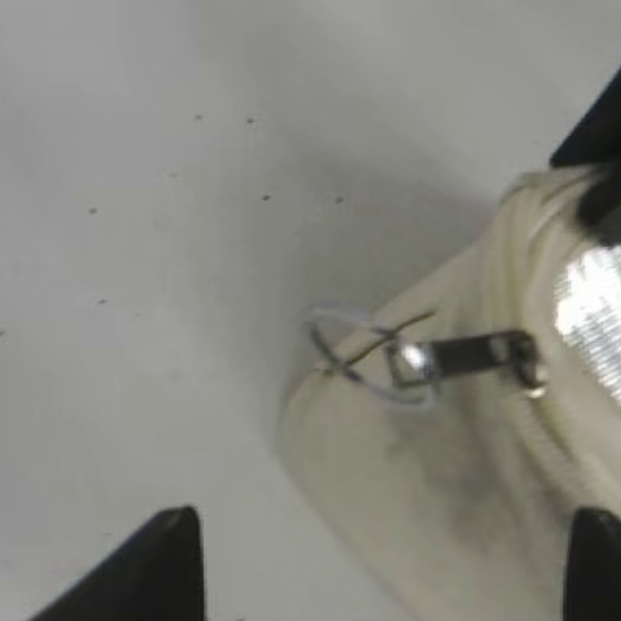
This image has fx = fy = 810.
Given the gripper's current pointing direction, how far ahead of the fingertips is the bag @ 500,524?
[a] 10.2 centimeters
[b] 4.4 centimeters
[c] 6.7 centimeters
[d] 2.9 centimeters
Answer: [c]
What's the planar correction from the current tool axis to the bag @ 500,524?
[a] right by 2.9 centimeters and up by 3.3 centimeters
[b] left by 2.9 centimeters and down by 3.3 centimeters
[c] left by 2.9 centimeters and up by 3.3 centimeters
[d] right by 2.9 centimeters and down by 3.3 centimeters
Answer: [d]
